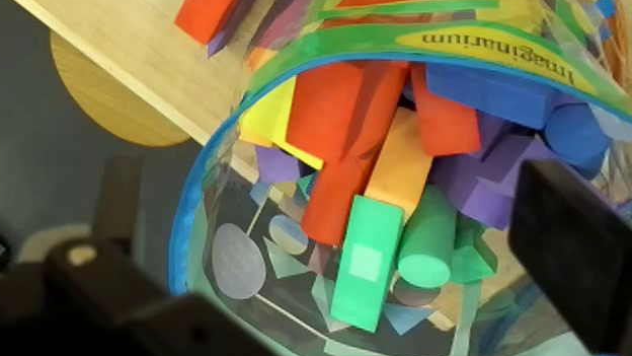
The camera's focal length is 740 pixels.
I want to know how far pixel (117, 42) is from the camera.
About 0.78 m from the camera.
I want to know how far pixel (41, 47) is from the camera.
About 2.13 m from the camera.
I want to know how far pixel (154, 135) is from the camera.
About 1.27 m from the camera.
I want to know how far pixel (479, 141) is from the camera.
About 0.54 m from the camera.
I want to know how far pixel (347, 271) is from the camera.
About 0.59 m from the camera.
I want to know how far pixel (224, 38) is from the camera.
About 0.70 m from the camera.
